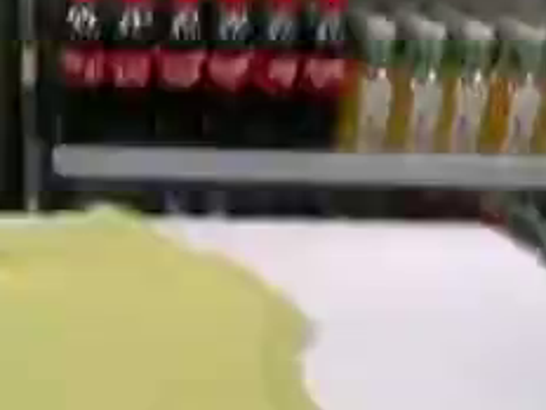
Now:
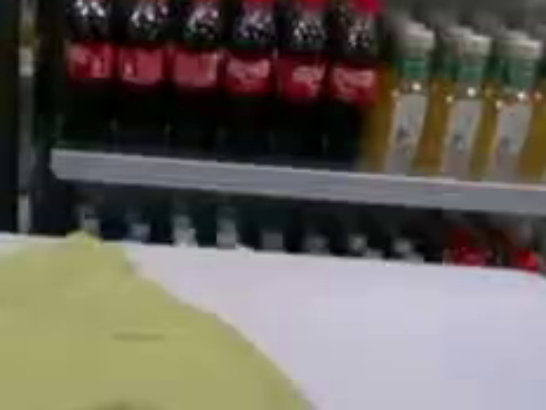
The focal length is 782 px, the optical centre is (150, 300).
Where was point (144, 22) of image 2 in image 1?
[132, 28]
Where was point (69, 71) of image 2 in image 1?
[65, 77]
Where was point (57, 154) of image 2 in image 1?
[59, 153]
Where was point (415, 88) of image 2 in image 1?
[381, 75]
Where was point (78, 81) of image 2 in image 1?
[75, 85]
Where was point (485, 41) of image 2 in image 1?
[442, 30]
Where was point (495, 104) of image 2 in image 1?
[454, 86]
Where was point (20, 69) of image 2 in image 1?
[22, 76]
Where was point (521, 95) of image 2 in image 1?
[477, 77]
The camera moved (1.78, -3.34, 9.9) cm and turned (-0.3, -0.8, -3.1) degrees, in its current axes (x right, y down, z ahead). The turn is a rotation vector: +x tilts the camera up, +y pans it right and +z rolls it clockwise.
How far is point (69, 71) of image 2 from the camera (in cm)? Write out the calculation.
Same point in image 1: (65, 77)
Lens distortion: small
With the camera's turn undone = (65, 77) rotated by (0.3, 0.8, 3.1) degrees = (88, 69)
Disparity in x = 88 − 69 = 19 px
Pixels from centre = 88 − 150 = -62 px
Depth = (focal length × move right − pixels from centre × move ahead) / disparity = (782 × 1.78 − (-62) × 9.9) / 19 = (1391.96 − (-613.8)) / 19 = 2005.76 / 19 = 105.6 cm
